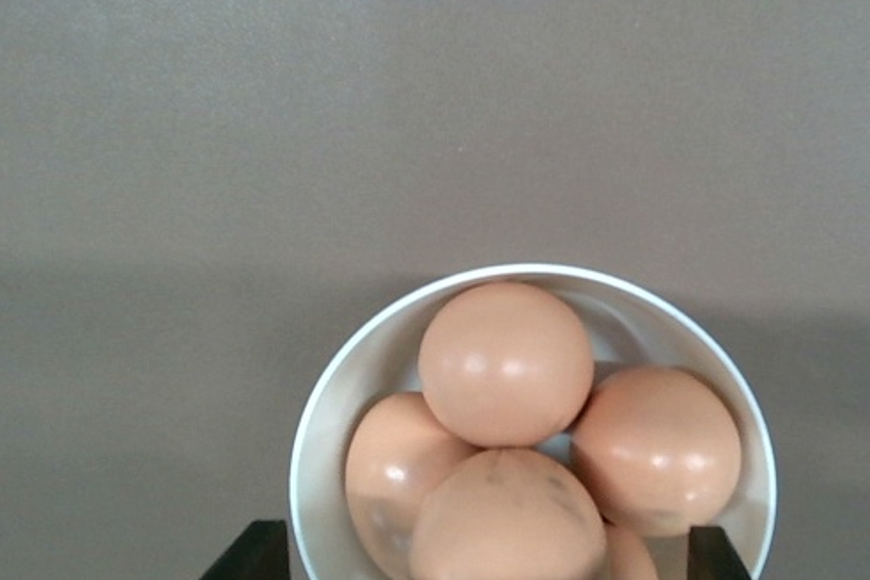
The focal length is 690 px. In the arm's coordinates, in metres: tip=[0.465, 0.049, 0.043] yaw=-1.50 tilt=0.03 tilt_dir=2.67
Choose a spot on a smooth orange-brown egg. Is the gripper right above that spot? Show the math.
Smooth orange-brown egg: pixel (509, 566)
Where the gripper would land: (494, 539)
Offset right in the image ≈ 0.006 m
Offset up in the image ≈ 0.011 m, ignoring height (the point only appears below the landing spot because of the viewpoint)
Image right, in the arm's axes = (cos(yaw), sin(yaw)) = (cos(-1.50), sin(-1.50)) = (0.071, -0.997)
Image up, in the arm's axes = (-sin(yaw), cos(yaw)) = (0.997, 0.071)
Move = offset right * image right + offset up * image up = 0.006 * (0.071, -0.997) + 0.011 * (0.997, 0.071) = (0.011, -0.005) m
New position = tip + move = (0.465, 0.049) + (0.011, -0.005) = (0.476, 0.044) m
Distance to move = sqrt(0.011^2 + (-0.005)^2) = 0.012 m
Lined up (within 0.02 m)? 0.012 < 0.02, so yes
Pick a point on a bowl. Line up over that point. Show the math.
Bowl: pixel (635, 327)
Where the gripper would land: (494, 539)
Offset right in the image ≈ 0.038 m
Offset up in the image ≈ 0.044 m
Image right, in the arm's axes = (cos(yaw), sin(yaw)) = (cos(-1.50), sin(-1.50)) = (0.071, -0.997)
Image up, in the arm's axes = (-sin(yaw), cos(yaw)) = (0.997, 0.071)
Move = offset right * image right + offset up * image up = 0.038 * (0.071, -0.997) + 0.044 * (0.997, 0.071) = (0.047, -0.035) m
New position = tip + move = (0.465, 0.049) + (0.047, -0.035) = (0.512, 0.014) m
Distance to move = sqrt(0.047^2 + (-0.035)^2) = 0.059 m
Lined up already (within 0.02 m)? 0.059 >= 0.02, so no
